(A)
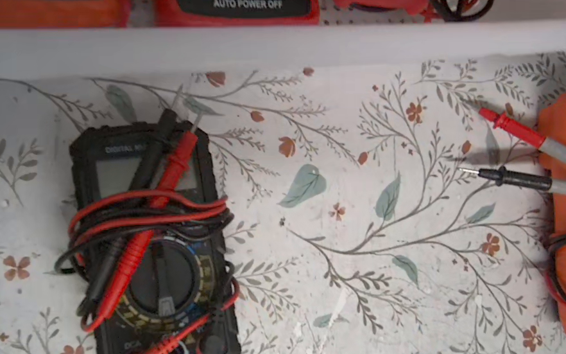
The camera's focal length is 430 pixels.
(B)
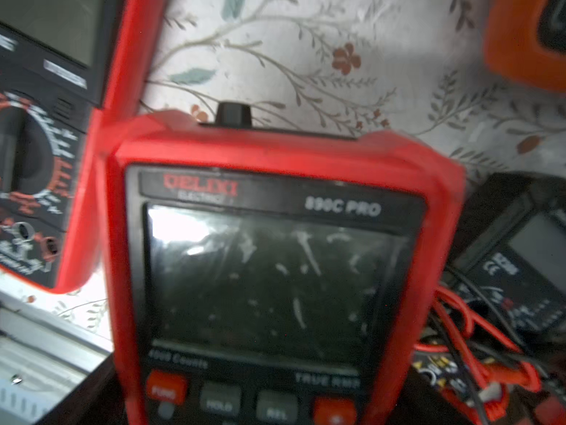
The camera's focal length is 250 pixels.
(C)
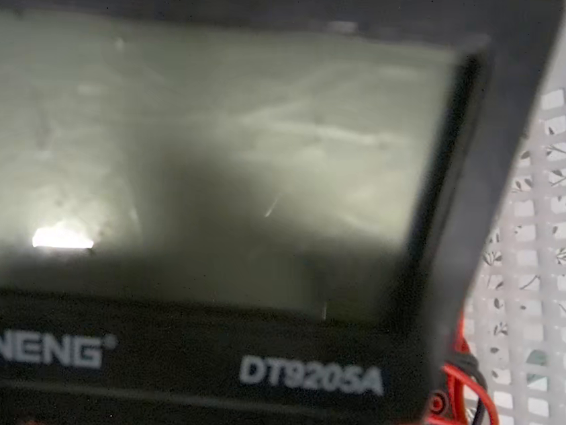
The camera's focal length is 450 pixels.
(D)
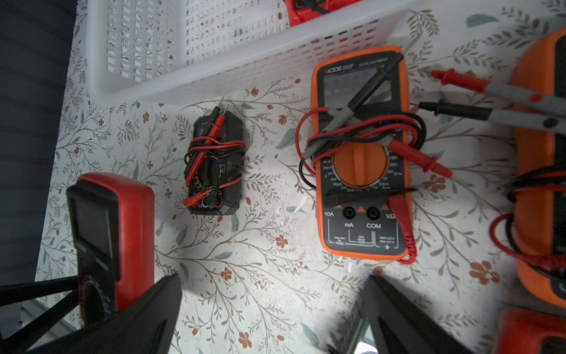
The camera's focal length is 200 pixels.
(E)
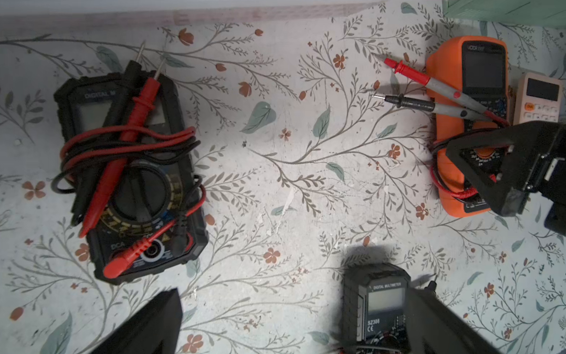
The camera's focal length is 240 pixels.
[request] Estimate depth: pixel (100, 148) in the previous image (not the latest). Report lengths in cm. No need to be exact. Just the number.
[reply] 39
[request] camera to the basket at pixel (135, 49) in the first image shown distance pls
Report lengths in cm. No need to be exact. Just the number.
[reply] 14
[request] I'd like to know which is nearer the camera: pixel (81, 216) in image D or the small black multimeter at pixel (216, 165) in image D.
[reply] pixel (81, 216) in image D
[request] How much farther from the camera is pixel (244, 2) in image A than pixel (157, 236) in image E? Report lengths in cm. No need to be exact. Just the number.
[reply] 8
